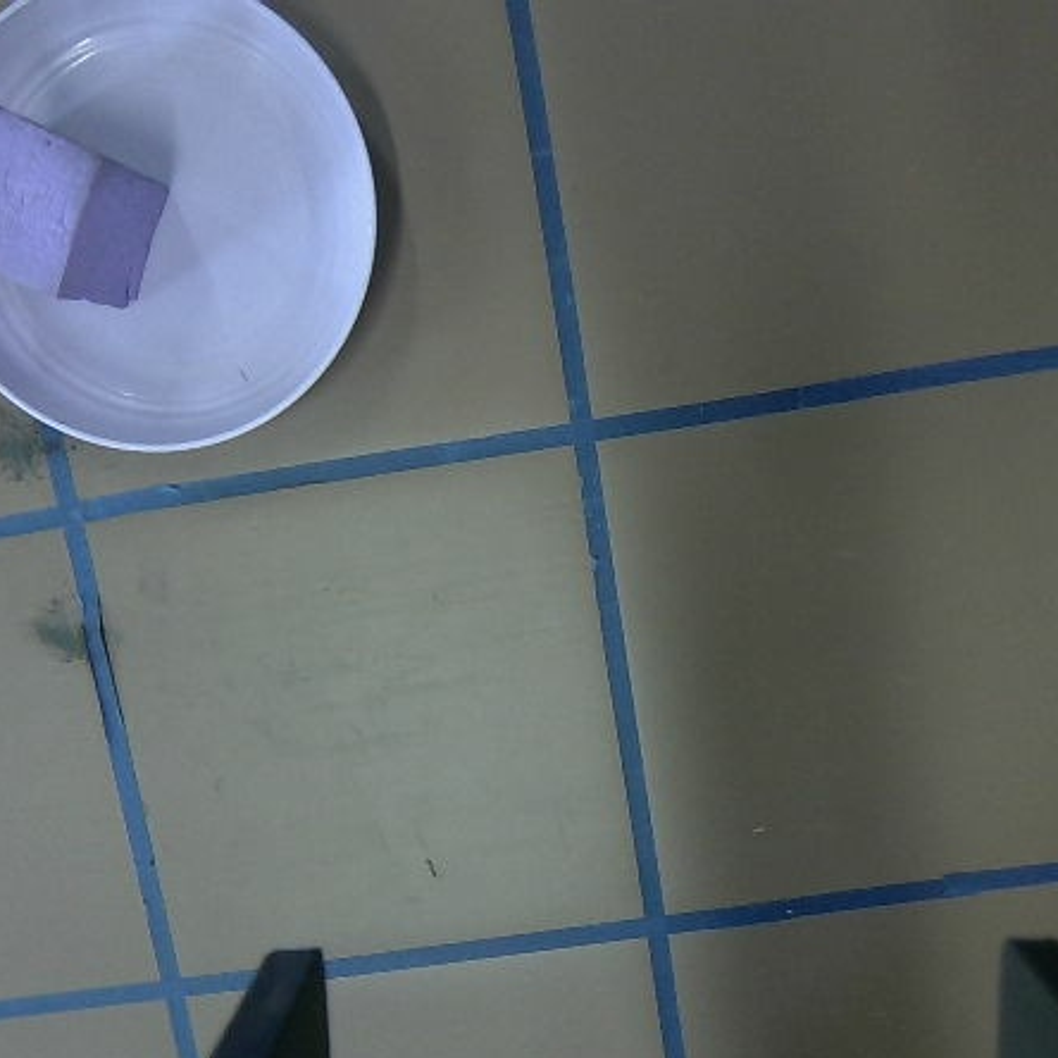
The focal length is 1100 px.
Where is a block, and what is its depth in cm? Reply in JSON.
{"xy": [29, 203], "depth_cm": 42.7}
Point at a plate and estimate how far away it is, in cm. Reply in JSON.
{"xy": [198, 94], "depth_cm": 47.8}
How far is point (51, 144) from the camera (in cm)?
42.3
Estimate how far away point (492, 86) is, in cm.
47.7
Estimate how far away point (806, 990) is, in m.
0.53
